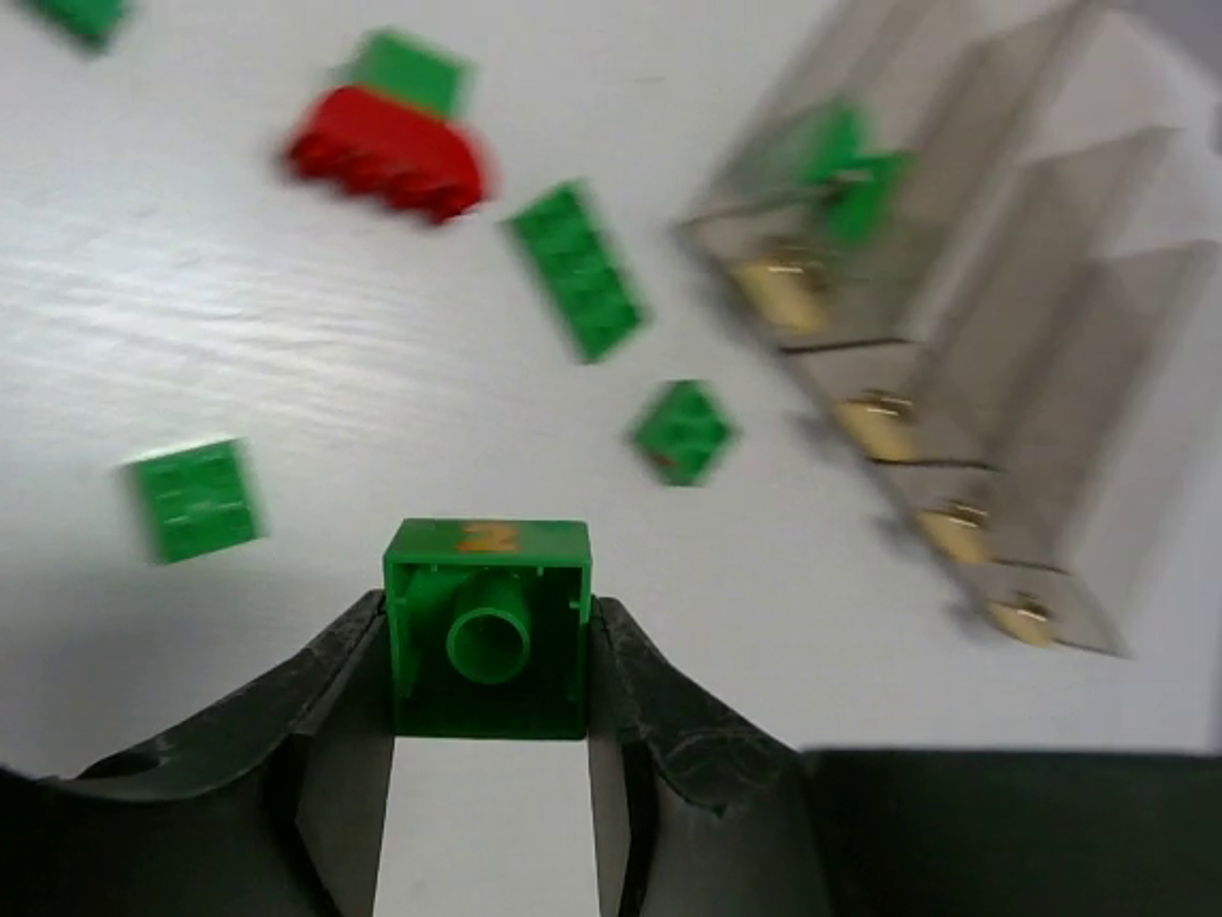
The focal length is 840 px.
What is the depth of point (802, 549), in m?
0.40
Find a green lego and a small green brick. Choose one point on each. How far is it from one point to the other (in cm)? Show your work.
Green lego: pixel (555, 233), depth ≈ 31.1 cm
Small green brick: pixel (395, 65), depth ≈ 25.5 cm
Difference across the image ≈ 6.1 cm
Depth difference = 31.1 - 25.5 = 5.6 cm
Straight-line distance = √(difference across the image² + depth difference²) = √(6.1² + 5.6²) = 8.3 cm
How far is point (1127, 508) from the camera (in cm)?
47.1
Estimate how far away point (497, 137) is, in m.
0.31
